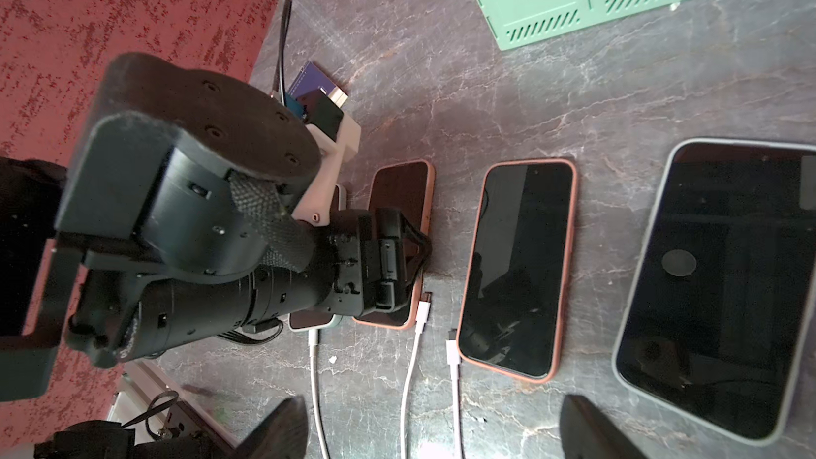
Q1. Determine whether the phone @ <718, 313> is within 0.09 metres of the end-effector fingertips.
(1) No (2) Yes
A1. (1)

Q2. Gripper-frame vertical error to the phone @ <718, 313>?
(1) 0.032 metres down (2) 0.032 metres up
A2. (1)

